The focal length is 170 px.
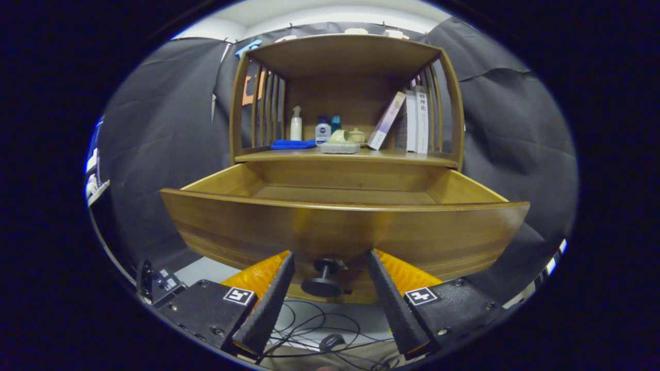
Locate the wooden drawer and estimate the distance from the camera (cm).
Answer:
[344,226], 13.5 cm

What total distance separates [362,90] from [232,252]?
2.428 feet

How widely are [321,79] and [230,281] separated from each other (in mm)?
791

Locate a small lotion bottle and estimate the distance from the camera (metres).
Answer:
(323, 132), 0.612 metres

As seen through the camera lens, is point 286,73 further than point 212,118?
No

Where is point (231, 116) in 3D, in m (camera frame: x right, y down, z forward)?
(-0.258, -0.205, 0.318)

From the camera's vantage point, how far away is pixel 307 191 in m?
0.45

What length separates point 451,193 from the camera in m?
0.30

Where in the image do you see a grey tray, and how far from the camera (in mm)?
[340,148], 336 mm

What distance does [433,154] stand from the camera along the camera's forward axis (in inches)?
16.65

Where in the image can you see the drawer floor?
(343, 195)

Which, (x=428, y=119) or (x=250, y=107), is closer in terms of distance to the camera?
(x=428, y=119)

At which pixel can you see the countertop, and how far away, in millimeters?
[412,157], 348 millimeters

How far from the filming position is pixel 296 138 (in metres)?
0.62

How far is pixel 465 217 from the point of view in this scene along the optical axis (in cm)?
12.2

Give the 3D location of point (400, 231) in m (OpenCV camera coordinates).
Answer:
(0.057, 0.044, 0.132)

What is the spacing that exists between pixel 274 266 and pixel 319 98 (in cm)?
71.2

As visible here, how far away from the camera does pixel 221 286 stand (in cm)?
6.2

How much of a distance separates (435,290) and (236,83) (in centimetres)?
54.2

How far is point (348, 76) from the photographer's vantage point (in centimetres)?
55.2

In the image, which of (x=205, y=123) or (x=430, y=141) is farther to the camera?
(x=205, y=123)

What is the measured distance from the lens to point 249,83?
2.880 ft

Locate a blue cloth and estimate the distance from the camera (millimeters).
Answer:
(291, 144), 541 millimeters
